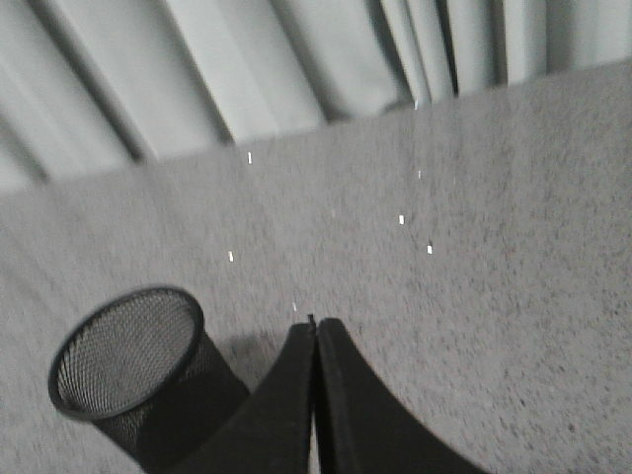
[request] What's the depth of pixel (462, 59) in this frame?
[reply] 572mm.
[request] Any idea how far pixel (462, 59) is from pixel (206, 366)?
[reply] 467mm.
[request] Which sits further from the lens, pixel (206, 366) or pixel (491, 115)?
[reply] Pixel (491, 115).
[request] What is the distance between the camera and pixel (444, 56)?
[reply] 570mm.
